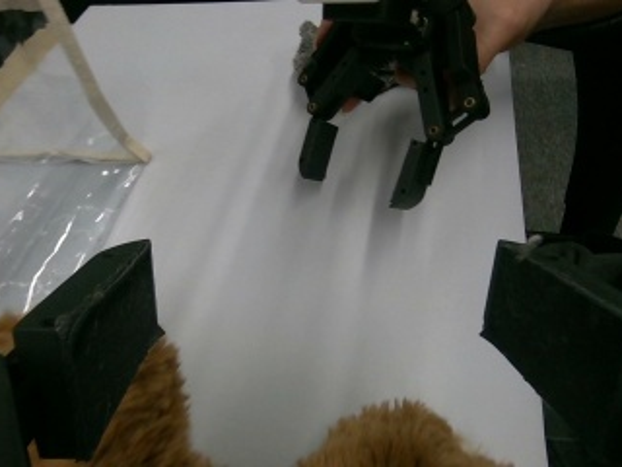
In this picture, how far from the camera is the point at column 280, row 440? 22.7 cm
Which one is more in the foreground, the point at column 535, row 362 or the point at column 35, row 183? The point at column 535, row 362
In this image, which is closer: the point at column 86, row 216 or the point at column 199, row 65? The point at column 86, row 216
What distance separates the point at column 601, row 24 from the camera? 33.9 cm
Check whether the distance from the camera to the point at column 92, row 154 is below 20 cm. Return a boolean. False
